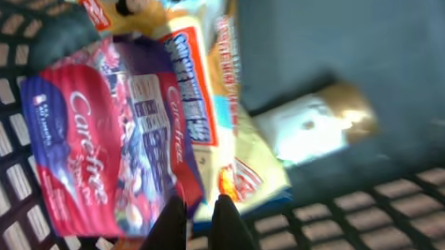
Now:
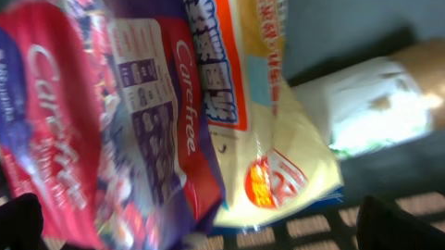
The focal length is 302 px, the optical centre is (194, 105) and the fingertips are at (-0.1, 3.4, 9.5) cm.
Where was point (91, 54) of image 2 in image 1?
[116, 97]
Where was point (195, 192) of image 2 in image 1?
[183, 189]
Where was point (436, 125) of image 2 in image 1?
[348, 139]
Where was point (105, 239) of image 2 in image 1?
[121, 223]
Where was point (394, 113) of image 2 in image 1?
[317, 131]
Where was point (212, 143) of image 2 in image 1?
[194, 157]
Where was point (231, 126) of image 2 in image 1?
[207, 144]
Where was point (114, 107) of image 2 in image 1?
[132, 130]
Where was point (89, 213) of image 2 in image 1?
[110, 205]
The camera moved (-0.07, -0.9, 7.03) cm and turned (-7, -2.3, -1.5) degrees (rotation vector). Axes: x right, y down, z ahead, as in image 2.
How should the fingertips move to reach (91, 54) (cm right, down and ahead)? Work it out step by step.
In image 1: (116, 97)
Lens distortion: small
Corrected for the turn = (116, 97) rotated by (7, 2.3, 1.5) degrees = (129, 58)
Disparity in x = 129 - 91 = 38 px
Pixels from centre = 129 - 194 = -65 px
Depth = (focal length * move right - pixels from centre * move ahead) / disparity = (302 * (-0.07) - (-65) * 7.03) / 38 = (-21.14 - (-456.95)) / 38 = 435.81 / 38 = 11.5 cm
Right of the camera = (x - centre x) * depth / focal length = (91 - 194) * 11.5 / 302 = -3.9 cm
Down from the camera = (y - centre y) * depth / focal length = (54 - 105) * 11.5 / 302 = -1.9 cm
Offset = (right, down, depth) - fingertips = (-3.9, -1.9, 11.5) - (-0.1, 3.4, 9.5) = (-3.8, -5.3, 2.0) cm
Between the fingers? no
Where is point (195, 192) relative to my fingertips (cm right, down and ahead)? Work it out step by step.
In image 1: (183, 189)
Lens distortion: small
Corrected for the turn = (183, 189) rotated by (7, 2.3, 1.5) degrees = (194, 150)
Disparity in y = 150 - 192 = -42 px
Pixels from centre = 150 - 105 = 45 px
Depth = (focal length * move down - pixels from centre * move ahead) / disparity = (302 * (-0.9) - 45 * 7.03) / (-42) = (-271.8 - 316.35) / (-42) = -588.15 / (-42) = 14.0 cm
Right of the camera = (x - centre x) * depth / focal length = (195 - 194) * 14.0 / 302 = 0.0 cm
Down from the camera = (y - centre y) * depth / focal length = (192 - 105) * 14.0 / 302 = 4.0 cm
Offset = (right, down, depth) - fingertips = (0.0, 4.0, 14.0) - (-0.1, 3.4, 9.5) = (0.1, 0.6, 4.5) cm
Between the fingers? no
